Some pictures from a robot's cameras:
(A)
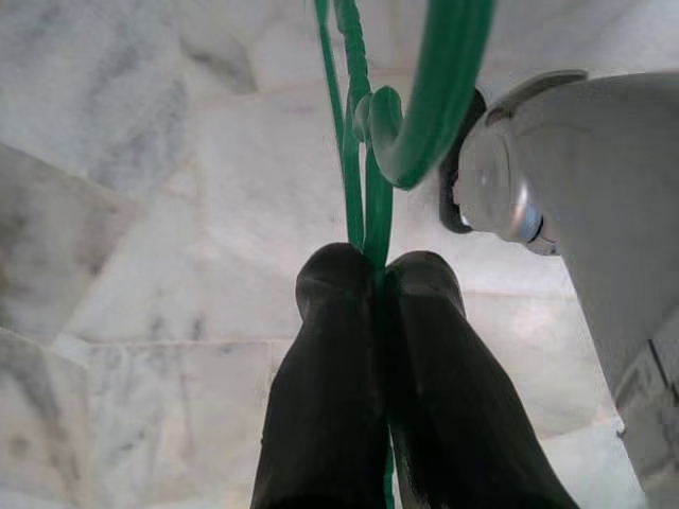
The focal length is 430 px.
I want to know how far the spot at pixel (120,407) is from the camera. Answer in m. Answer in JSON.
{"value_m": 0.773}
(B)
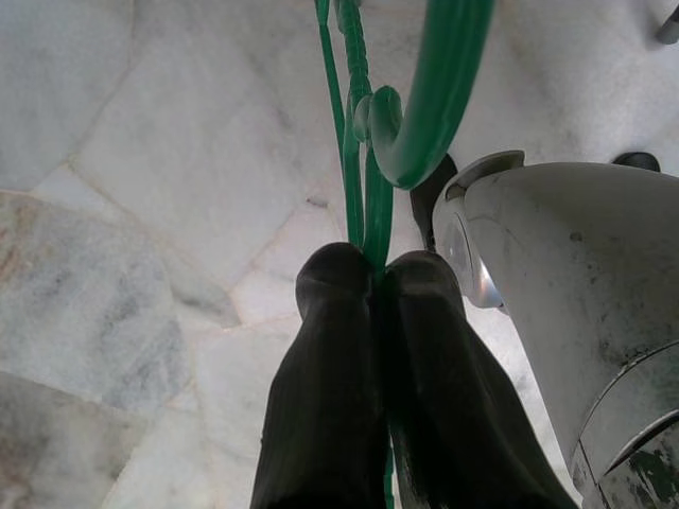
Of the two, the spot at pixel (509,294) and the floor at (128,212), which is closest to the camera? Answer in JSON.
{"value": "spot at pixel (509,294)"}
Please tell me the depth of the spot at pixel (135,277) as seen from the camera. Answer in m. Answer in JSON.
{"value_m": 0.680}
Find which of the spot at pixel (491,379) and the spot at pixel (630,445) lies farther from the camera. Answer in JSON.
{"value": "spot at pixel (630,445)"}
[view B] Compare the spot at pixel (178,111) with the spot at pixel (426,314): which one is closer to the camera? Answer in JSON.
{"value": "spot at pixel (426,314)"}
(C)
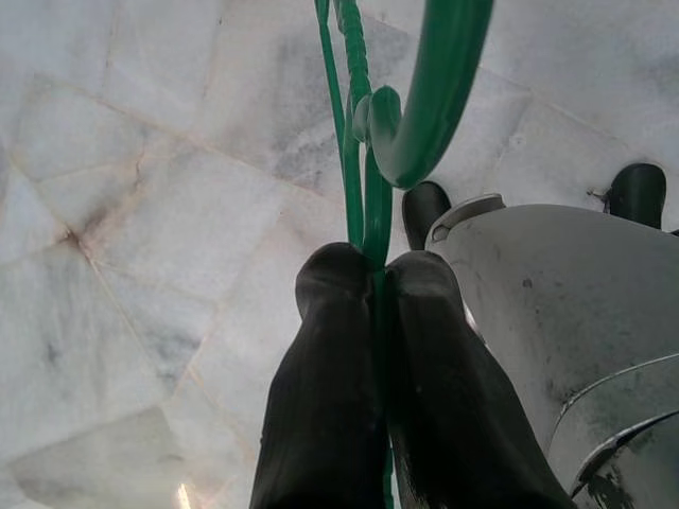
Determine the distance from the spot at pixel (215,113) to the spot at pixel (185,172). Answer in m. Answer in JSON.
{"value_m": 0.098}
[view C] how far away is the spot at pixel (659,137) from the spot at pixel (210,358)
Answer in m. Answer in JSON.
{"value_m": 0.725}
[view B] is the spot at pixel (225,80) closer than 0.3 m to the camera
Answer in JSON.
{"value": false}
